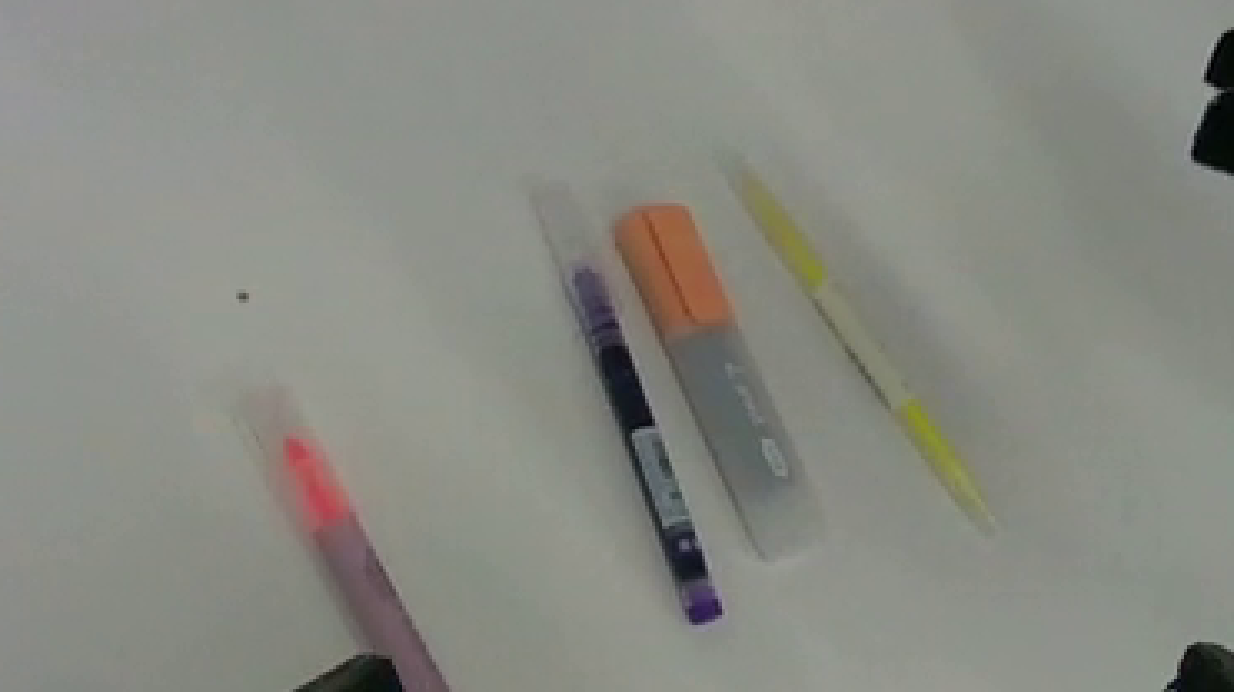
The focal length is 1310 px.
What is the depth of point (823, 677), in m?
0.38
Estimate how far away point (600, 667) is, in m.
0.35
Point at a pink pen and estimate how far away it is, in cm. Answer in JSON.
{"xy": [320, 504], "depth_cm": 33.0}
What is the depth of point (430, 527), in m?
0.34
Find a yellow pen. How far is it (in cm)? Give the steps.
Pixel: (770, 214)
Opposite edges: (735, 167), (993, 527)
Apparent span = √((993 - 735)² + (527 - 167)²) = 443 px
Physical span ≈ 14.9 cm
Distance = focal length × physical span / apparent span = 1310 × 14.9 / 443 = 44.1 cm
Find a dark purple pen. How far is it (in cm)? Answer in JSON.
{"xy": [557, 211], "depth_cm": 40.1}
